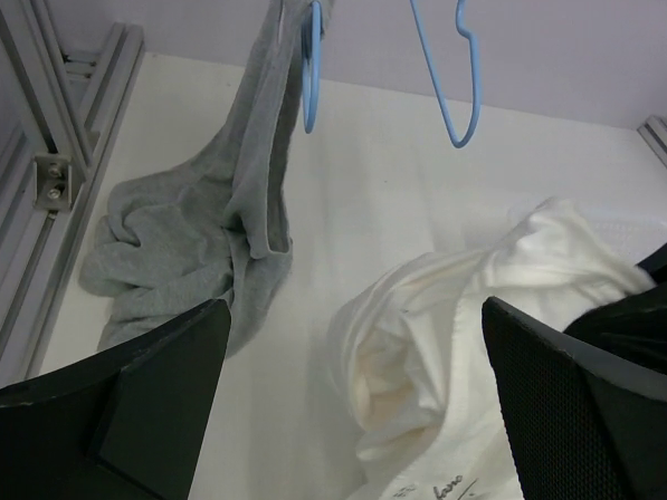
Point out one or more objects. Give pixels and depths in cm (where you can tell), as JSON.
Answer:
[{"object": "thin light-blue wire hanger", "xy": [459, 141]}, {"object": "soft grey fabric garment", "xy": [175, 241], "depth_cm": 46.3}, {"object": "matching light-blue wire hanger", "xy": [311, 68]}]

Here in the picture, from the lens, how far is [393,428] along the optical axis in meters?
0.259

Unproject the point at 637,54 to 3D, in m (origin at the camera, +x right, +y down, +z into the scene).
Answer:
(0.544, -0.352, 0.756)

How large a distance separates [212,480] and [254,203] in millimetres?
245

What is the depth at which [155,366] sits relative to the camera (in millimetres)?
99

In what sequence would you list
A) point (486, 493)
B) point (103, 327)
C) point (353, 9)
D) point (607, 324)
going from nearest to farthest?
point (607, 324), point (486, 493), point (103, 327), point (353, 9)

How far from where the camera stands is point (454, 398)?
22.6 centimetres

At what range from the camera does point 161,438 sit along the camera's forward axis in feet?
0.333

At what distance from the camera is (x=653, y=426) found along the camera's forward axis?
6.2 cm

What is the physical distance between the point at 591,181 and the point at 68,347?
81.7 centimetres

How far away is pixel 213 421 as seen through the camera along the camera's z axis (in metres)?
0.404

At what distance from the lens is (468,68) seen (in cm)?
75.9

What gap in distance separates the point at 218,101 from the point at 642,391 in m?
0.682

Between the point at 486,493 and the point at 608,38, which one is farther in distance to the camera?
the point at 608,38

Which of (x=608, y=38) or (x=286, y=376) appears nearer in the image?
(x=286, y=376)

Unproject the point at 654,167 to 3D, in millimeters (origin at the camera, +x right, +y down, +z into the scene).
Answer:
(633, -162, 831)

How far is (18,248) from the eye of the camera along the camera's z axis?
1.388 feet

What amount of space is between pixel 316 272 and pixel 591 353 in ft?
1.427
